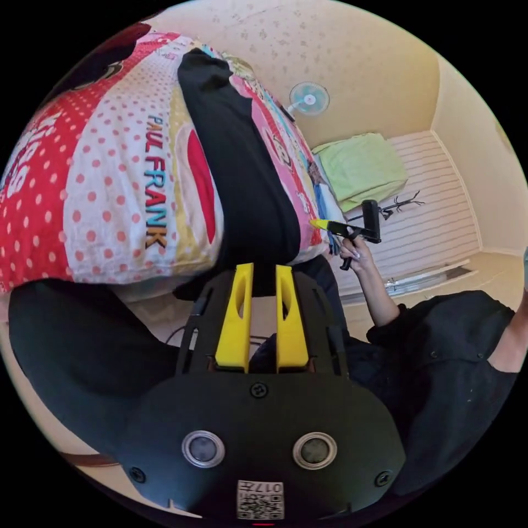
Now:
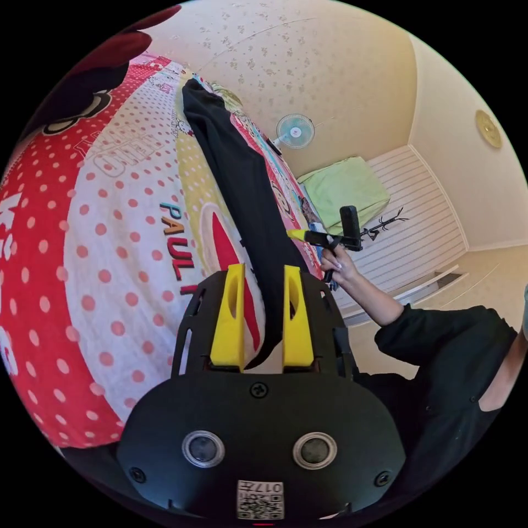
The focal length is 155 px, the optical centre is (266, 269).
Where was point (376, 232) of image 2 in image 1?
[390, 212]
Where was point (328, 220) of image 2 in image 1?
[340, 193]
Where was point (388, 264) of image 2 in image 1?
[399, 247]
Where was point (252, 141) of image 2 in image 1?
[259, 101]
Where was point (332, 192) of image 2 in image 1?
[347, 166]
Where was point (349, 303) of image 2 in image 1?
[353, 284]
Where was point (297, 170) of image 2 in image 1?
[312, 139]
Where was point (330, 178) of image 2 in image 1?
[347, 151]
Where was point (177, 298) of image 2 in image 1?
[139, 162]
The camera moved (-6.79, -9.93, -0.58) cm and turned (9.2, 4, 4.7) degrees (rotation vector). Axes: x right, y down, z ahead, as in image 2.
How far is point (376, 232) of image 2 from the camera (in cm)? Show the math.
Same point in image 1: (390, 212)
Lens distortion: too large to triangulate
Depth ≈ 185.0 cm
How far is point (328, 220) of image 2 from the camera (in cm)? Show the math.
Same point in image 1: (340, 193)
Lens distortion: too large to triangulate
Depth ≈ 193.6 cm
